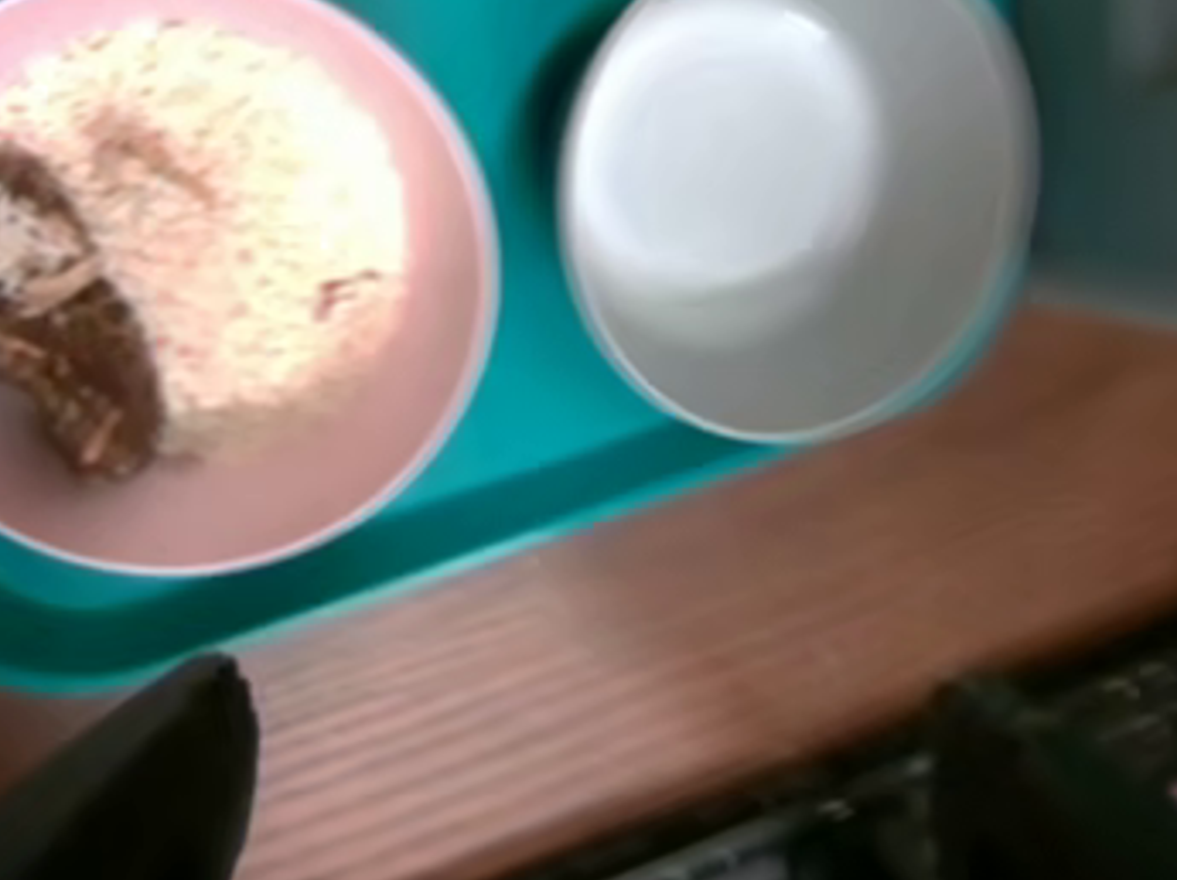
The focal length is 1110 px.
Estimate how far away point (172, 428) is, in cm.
25.0
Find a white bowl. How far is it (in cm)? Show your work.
Pixel: (803, 117)
Edge pixels: (563, 166), (1030, 191)
Size in pixels = sqrt((1030 - 563)^2 + (191 - 166)^2) = 468 px
True size ≈ 11.5 cm
Distance = focal length * true size / size in pixels = 1110 * 11.5 / 468 = 27.3 cm
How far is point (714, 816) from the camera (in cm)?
33.8
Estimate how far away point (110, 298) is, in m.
0.232
